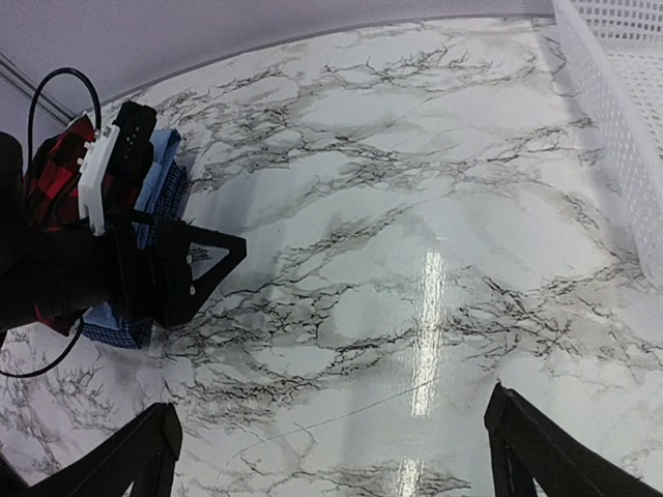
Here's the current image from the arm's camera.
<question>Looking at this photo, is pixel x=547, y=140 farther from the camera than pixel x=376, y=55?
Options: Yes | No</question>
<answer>No</answer>
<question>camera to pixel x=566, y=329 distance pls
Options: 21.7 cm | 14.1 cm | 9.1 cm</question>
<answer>21.7 cm</answer>
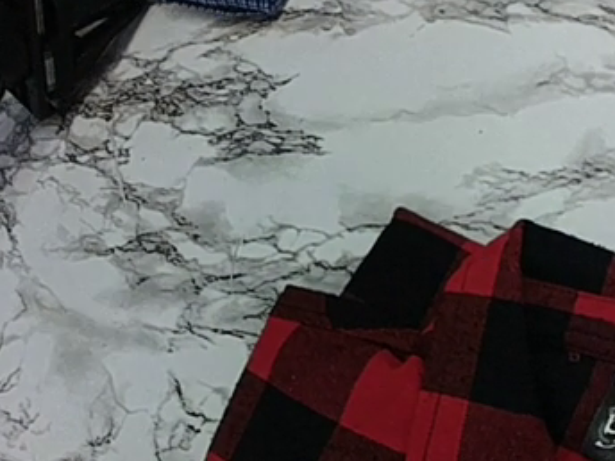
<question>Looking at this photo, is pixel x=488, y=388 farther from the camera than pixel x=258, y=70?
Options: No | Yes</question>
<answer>No</answer>
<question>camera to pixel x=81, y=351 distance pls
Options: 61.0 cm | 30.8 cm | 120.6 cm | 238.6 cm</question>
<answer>30.8 cm</answer>
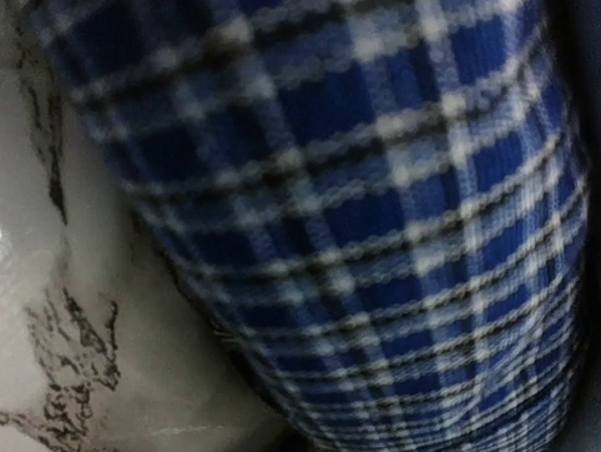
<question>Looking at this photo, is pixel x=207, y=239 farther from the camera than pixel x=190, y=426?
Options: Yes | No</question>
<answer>No</answer>
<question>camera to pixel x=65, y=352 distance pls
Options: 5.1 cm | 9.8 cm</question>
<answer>5.1 cm</answer>
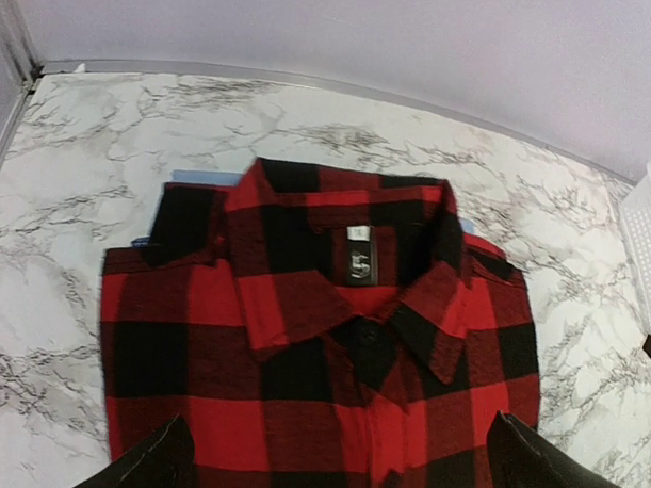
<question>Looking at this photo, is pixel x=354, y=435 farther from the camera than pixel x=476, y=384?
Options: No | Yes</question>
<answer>No</answer>
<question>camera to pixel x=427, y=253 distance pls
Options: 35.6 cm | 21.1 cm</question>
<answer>21.1 cm</answer>
